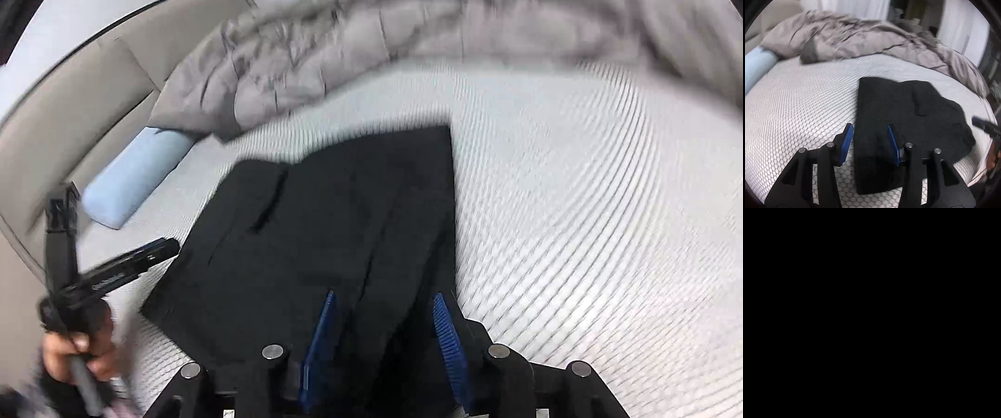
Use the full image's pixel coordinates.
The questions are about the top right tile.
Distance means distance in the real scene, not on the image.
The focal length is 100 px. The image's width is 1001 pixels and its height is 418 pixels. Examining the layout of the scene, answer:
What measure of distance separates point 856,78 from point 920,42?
23.28 inches

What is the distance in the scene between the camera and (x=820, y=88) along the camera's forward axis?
0.923 ft

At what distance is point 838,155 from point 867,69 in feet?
1.294

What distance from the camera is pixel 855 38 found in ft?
1.725

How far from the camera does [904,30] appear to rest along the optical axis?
647 mm

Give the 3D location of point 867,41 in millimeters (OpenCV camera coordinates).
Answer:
(-18, -369, 527)

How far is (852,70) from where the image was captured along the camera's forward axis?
396 millimetres

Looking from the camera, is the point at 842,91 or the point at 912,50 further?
the point at 912,50

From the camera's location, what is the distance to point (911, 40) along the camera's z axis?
0.580m

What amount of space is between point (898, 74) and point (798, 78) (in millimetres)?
432

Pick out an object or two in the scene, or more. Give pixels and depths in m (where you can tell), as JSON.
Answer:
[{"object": "pants", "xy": [898, 121]}, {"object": "mattress", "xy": [801, 102], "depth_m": 0.226}, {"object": "crumpled grey quilt", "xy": [856, 38], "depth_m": 0.525}]

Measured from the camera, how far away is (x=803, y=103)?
0.738 feet

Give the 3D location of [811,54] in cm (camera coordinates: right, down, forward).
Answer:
(-30.8, -24.3, 40.2)

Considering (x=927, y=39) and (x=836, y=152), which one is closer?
(x=836, y=152)

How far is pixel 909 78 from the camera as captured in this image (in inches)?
15.87

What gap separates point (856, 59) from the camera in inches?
19.49

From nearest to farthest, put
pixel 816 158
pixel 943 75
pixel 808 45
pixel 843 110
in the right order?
1. pixel 816 158
2. pixel 843 110
3. pixel 808 45
4. pixel 943 75

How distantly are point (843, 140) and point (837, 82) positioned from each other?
0.267 m
